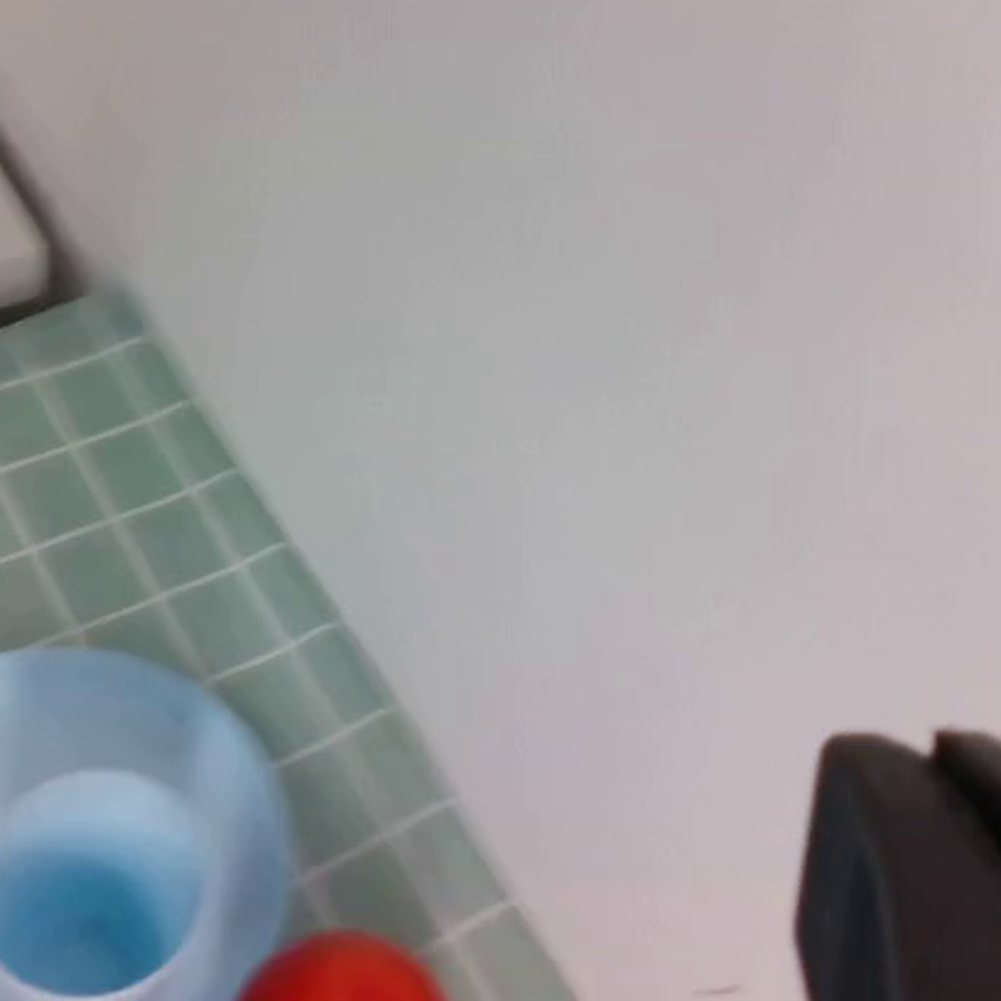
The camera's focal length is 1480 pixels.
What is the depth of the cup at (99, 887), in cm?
57.0
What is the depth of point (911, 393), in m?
0.334
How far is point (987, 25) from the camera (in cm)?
28.4
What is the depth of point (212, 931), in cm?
56.7
